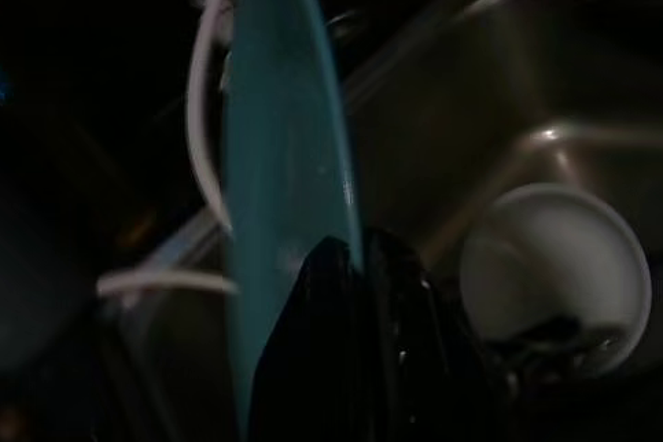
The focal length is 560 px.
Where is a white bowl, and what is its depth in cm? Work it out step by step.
Pixel: (557, 279)
Edges: (539, 184), (570, 381)
Span in pixels = √((570 - 539)² + (381 - 184)²) = 199 px
Physical span ≈ 15.2 cm
Distance = focal length · physical span / span in pixels = 560 · 15.2 / 199 = 42.8 cm
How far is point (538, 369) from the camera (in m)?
0.42
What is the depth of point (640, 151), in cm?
51.6
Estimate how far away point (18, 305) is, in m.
0.39
